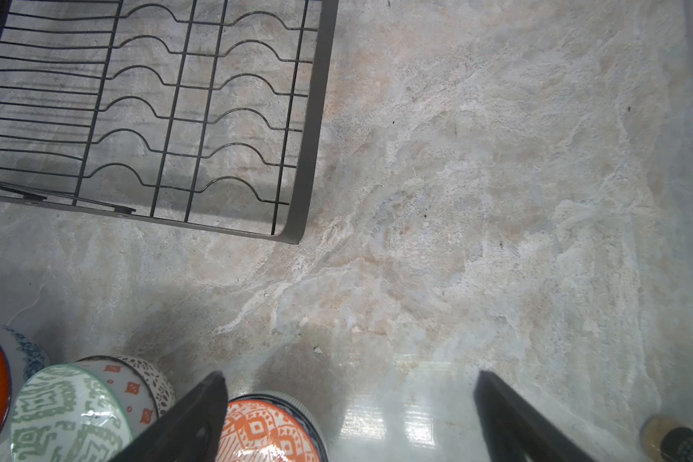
- Relative to the claw's center line in the wrist camera, how far up or down is the dish rack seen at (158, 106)?
- Up 3.0 inches.
- left/right distance from the fingertips to the patterned bowl seen at (69, 426)
- Left 9.9 inches.
- How far should I advance the hand so its fingertips are level with the patterned bowl seen at (69, 426)?
- Around 3.1 inches.
- Does the orange-patterned bowl seen at (271, 439) lie left or right of the jaws?
- Left.
- I'm the arm. In my wrist camera, how far is the patterned bowl seen at (69, 426) above or below where I'm pointing?
- Down 6.4 inches.
